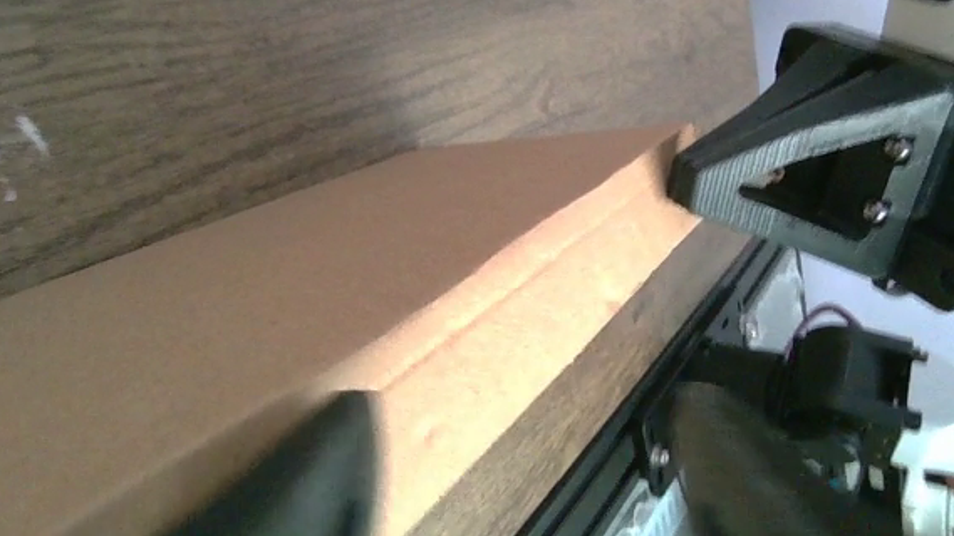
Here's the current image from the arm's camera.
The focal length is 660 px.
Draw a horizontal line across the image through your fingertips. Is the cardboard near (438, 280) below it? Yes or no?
no

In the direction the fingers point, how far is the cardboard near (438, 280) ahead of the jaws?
0.035 m

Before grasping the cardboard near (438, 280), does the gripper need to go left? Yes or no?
yes

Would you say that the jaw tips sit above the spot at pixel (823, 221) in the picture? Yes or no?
no

